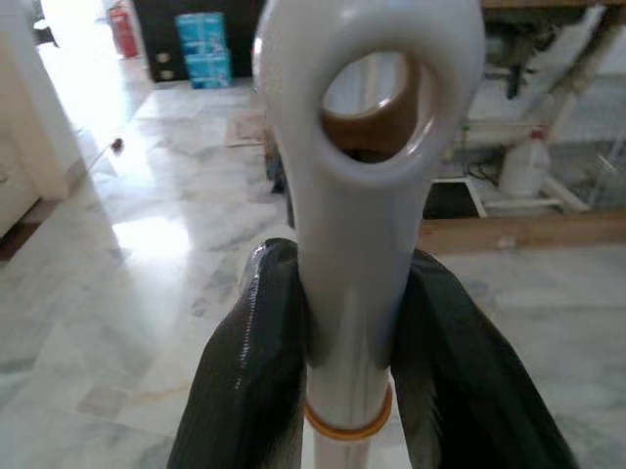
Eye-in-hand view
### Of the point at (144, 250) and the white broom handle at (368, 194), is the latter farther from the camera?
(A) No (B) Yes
A

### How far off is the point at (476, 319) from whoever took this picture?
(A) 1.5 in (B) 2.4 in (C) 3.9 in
B

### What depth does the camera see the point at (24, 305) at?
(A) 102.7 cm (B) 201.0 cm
A

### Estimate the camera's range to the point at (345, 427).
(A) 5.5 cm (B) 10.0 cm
B

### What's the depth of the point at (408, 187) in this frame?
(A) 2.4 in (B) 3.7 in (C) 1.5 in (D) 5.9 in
A

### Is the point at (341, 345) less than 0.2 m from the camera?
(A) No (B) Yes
B

